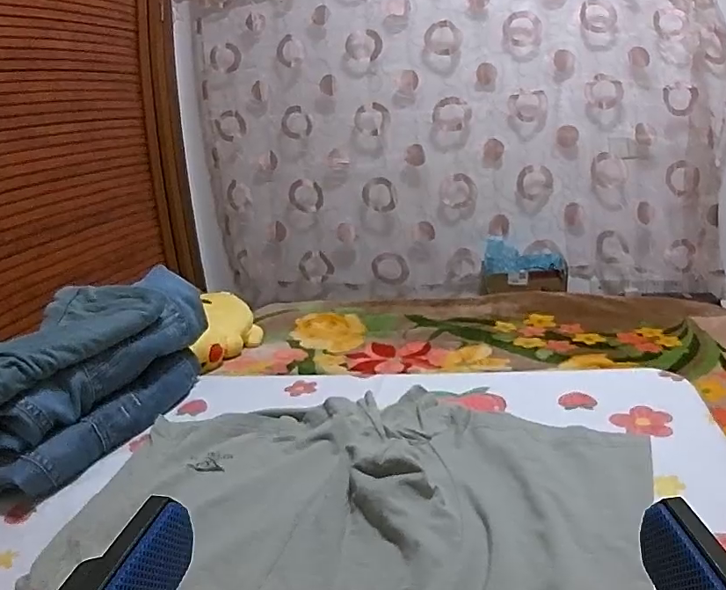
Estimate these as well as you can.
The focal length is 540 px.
Question: Where along the depth axis is the spot at pixel (x=654, y=53), counting from the camera?
Answer: 1.76 metres.

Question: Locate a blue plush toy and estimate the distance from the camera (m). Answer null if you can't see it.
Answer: null

Question: Find the distance between the spot at pixel (x=383, y=199) and the camera.
Answer: 2.23 metres.

